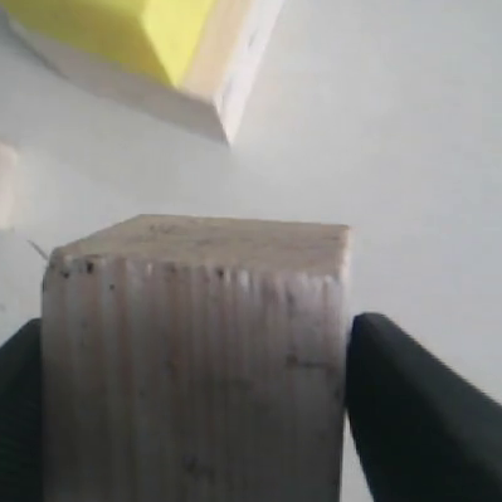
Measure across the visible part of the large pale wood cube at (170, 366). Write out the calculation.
Physical span ≈ 4.8 cm
Edge pixels: (44, 366), (342, 366)
Span in pixels = 342 − 44 = 298 px
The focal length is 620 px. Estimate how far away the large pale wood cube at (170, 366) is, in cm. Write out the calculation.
Depth = focal length × physical span ÷ span in pixels = 620 × 4.8 ÷ 298 = 10.0 cm
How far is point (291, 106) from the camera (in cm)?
29.0
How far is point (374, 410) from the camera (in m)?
0.104
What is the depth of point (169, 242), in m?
0.116
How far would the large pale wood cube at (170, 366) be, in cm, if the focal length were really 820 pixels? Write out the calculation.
Depth = focal length × physical span ÷ span in pixels = 820 × 4.8 ÷ 298 = 13.2 cm
